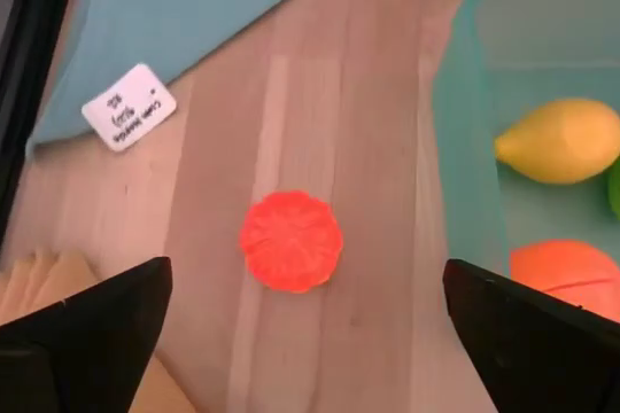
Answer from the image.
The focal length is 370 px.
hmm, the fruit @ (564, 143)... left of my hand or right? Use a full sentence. With respect to the fingers, the fruit @ (564, 143) is located on the right.
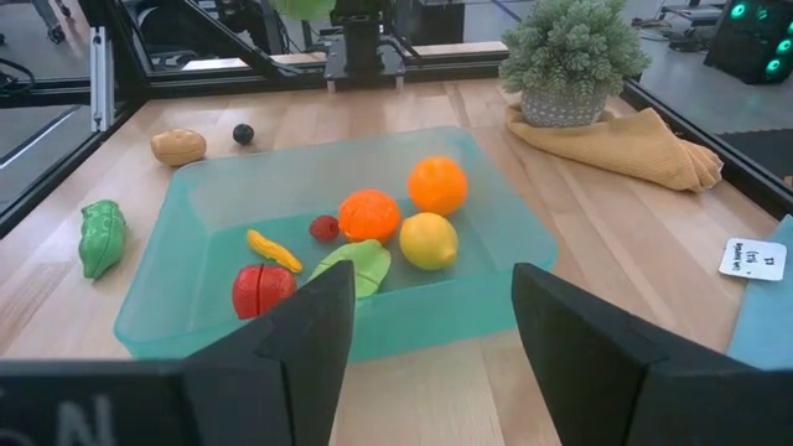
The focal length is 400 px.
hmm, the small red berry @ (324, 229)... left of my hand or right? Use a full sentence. With respect to the fingers, the small red berry @ (324, 229) is located on the left.
